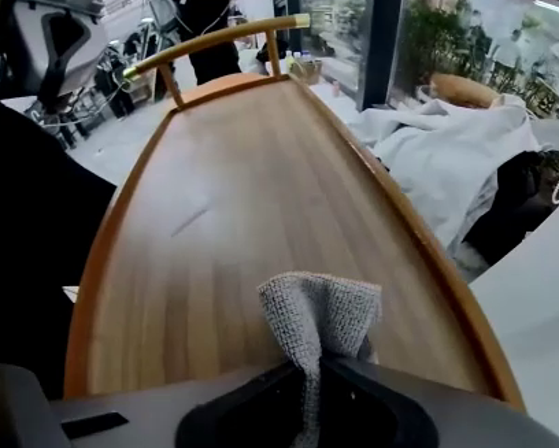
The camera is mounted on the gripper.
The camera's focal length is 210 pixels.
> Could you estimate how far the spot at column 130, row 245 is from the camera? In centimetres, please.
20.1 centimetres
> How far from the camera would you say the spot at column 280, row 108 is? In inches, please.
13.2 inches
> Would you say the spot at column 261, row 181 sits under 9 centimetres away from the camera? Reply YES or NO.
NO
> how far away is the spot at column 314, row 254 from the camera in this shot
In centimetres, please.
14.6 centimetres
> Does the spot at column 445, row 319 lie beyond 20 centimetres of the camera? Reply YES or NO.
NO
